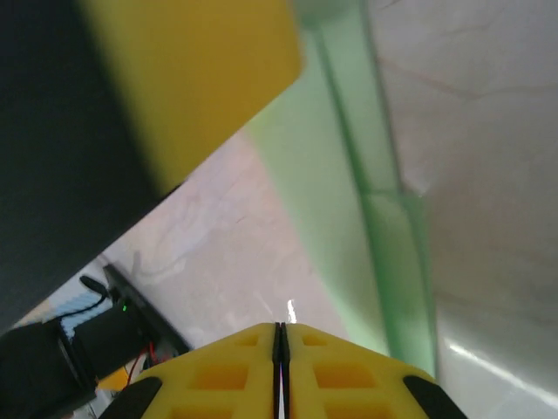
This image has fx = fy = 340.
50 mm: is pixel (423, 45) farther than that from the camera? yes
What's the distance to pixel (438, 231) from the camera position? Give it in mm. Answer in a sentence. It's roughly 83 mm from the lens.
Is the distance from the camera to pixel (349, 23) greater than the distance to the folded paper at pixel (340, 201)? no
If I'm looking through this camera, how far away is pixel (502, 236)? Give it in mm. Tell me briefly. Somewhere near 72 mm.
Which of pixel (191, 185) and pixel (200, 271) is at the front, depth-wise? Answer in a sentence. It looks like pixel (191, 185) is nearer.
